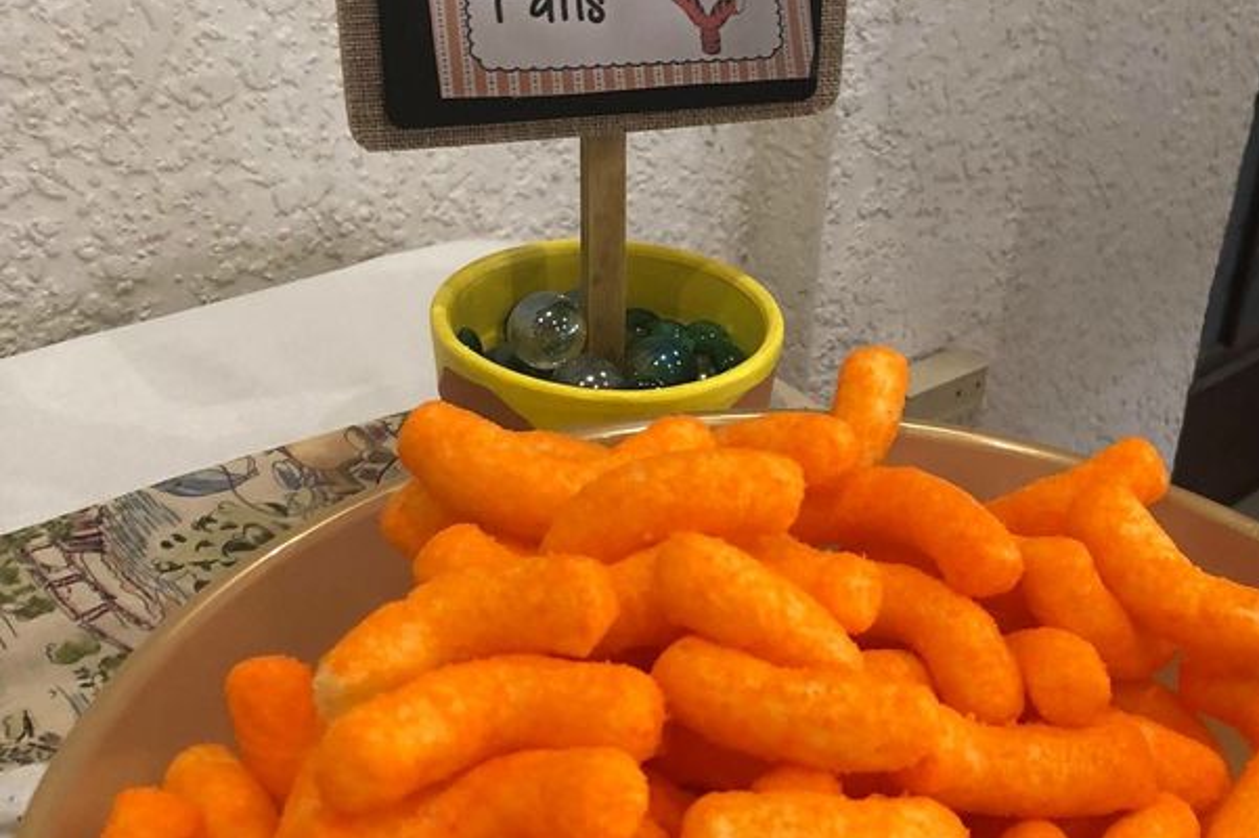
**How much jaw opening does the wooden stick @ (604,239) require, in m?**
Probably around 0.011m.

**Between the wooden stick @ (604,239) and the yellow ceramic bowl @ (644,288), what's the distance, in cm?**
About 5.7cm, straight-line.

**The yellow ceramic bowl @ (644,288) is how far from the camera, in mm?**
That's 607mm.

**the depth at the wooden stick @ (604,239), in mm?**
Looks like 551mm.

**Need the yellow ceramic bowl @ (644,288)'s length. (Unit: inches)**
About 3.7in.

